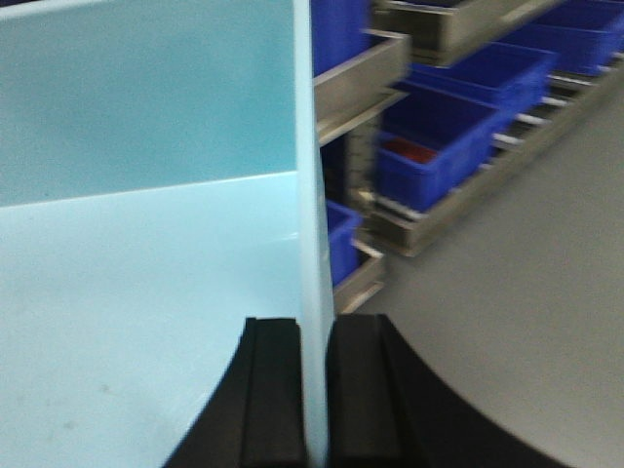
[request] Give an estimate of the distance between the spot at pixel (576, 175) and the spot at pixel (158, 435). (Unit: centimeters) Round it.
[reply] around 167cm
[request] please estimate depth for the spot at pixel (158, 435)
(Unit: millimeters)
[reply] around 178mm
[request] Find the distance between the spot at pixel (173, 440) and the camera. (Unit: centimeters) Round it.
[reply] around 18cm
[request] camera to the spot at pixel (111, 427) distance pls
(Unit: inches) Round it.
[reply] around 7in
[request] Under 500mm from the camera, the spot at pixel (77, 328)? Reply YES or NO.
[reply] YES
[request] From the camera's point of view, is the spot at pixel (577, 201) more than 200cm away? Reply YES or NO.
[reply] NO
